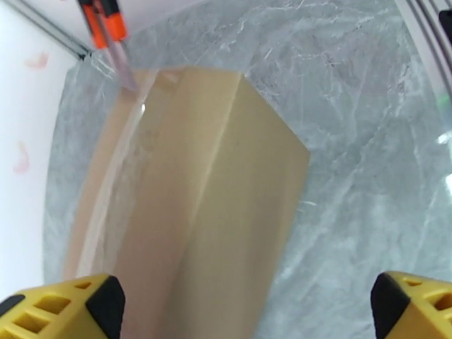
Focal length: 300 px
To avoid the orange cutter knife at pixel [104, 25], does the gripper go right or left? right
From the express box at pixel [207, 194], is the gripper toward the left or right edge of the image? right
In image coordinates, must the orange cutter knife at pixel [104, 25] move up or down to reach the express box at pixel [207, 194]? down
